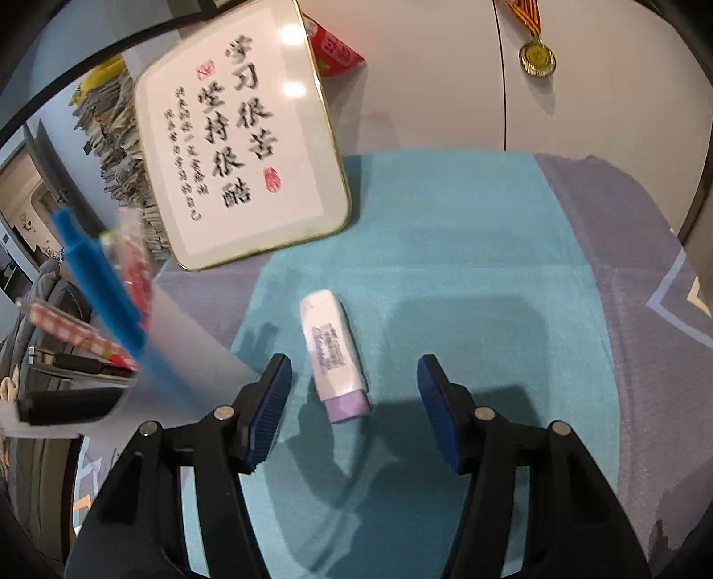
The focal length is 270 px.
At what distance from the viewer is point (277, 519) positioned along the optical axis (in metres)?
0.101

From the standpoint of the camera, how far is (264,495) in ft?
0.365

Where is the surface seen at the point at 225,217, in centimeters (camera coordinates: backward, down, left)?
(-21.7, -6.6, 11.8)

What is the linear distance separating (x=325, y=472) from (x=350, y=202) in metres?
0.187

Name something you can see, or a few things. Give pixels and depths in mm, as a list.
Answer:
- teal mat [468,250]: 178 mm

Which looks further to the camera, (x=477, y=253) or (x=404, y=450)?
(x=477, y=253)

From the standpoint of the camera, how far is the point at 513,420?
0.355 ft

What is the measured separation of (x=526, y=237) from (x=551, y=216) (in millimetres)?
42

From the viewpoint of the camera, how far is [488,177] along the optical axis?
225 mm

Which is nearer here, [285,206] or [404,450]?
[404,450]

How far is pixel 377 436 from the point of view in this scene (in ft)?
0.402

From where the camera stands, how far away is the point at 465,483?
97 mm

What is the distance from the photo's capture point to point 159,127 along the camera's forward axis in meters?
0.176

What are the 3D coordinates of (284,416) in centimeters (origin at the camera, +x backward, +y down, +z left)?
(-13.9, 7.1, 4.1)

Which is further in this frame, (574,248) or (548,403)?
(574,248)

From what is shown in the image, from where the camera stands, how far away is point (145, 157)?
0.623 ft

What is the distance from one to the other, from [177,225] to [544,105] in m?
0.555

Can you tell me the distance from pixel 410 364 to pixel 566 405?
0.092 meters
